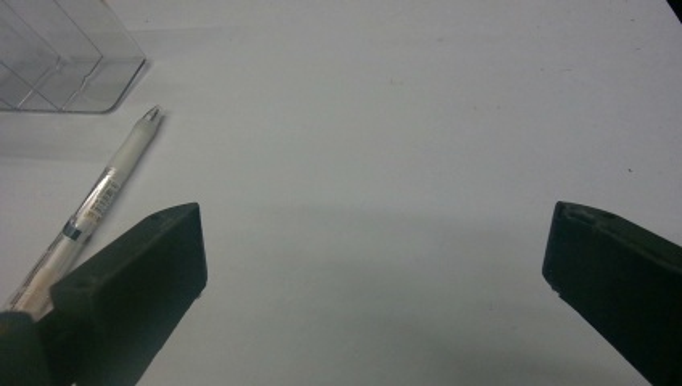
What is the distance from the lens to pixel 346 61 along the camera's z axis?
9.08 inches

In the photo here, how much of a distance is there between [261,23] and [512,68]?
188 millimetres

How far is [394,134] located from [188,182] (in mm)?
115

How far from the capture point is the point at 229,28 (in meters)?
0.279

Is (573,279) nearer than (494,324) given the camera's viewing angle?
Yes

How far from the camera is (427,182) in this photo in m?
0.168

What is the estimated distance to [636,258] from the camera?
66mm

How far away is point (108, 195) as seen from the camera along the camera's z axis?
18.4 centimetres

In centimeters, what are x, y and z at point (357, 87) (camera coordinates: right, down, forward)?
(1.1, -6.4, 21.4)

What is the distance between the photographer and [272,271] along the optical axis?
0.153 m

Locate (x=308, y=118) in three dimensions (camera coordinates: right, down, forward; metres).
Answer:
(-0.019, -0.043, 0.205)

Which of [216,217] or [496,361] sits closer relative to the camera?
[496,361]

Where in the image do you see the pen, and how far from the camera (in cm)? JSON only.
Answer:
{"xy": [97, 206], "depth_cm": 17.9}

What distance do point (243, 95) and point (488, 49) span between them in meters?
0.158

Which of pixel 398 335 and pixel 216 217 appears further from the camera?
pixel 216 217

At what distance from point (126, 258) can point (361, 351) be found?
9.4 cm

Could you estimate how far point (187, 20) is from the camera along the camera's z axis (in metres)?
0.298

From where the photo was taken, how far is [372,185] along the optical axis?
0.562ft
